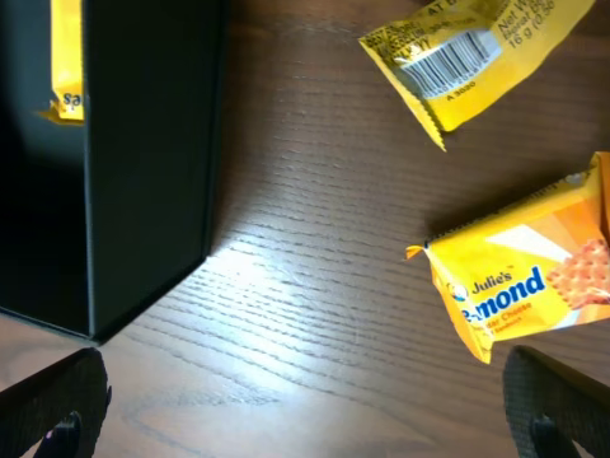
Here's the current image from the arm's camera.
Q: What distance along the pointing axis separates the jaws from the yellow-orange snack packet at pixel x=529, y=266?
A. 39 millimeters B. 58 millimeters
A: B
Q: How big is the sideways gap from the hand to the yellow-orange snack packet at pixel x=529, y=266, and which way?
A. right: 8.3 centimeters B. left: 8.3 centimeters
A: A
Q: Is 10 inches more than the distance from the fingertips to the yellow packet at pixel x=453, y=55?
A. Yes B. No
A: A
